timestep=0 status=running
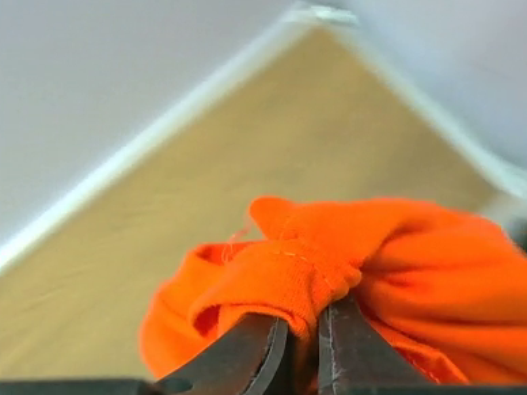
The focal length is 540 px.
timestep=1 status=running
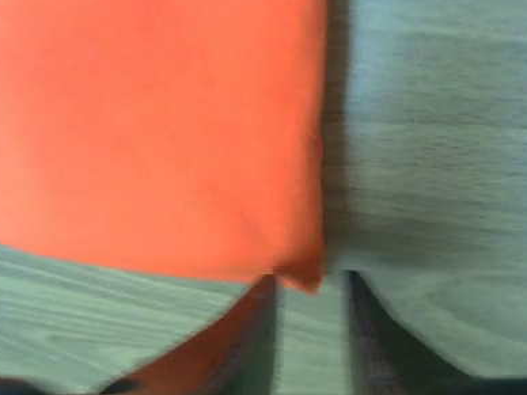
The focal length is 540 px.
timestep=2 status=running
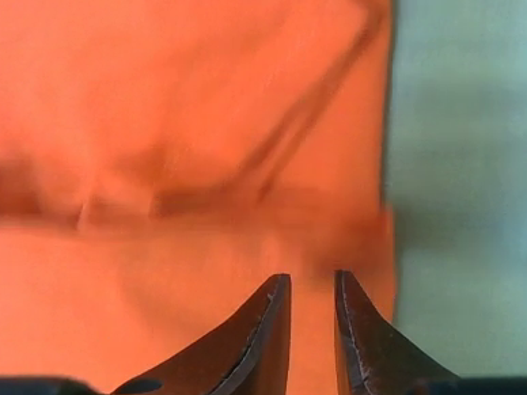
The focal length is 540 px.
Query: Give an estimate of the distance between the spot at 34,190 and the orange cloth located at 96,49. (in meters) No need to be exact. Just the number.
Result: 0.06
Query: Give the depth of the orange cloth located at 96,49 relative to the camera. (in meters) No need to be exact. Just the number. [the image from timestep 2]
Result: 0.17
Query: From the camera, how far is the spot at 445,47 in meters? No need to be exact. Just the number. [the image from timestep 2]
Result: 0.14
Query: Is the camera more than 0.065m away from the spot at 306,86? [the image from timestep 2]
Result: Yes.
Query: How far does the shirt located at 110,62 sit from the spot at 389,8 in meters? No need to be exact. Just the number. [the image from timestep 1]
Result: 0.07
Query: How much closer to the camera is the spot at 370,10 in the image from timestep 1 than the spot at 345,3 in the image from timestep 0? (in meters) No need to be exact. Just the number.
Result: 0.57
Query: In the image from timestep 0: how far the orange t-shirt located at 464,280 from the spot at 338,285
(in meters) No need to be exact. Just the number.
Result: 0.05
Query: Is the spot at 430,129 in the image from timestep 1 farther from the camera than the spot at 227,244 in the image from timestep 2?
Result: No.
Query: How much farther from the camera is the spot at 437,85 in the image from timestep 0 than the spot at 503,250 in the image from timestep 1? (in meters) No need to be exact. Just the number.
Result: 0.45
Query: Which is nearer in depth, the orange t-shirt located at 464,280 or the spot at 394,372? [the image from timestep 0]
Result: spot at 394,372
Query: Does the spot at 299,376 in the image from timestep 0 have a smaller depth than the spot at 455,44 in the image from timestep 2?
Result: Yes.
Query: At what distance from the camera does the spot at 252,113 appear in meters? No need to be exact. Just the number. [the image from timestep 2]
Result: 0.16
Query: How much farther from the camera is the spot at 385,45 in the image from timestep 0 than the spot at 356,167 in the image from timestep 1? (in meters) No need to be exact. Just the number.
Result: 0.49
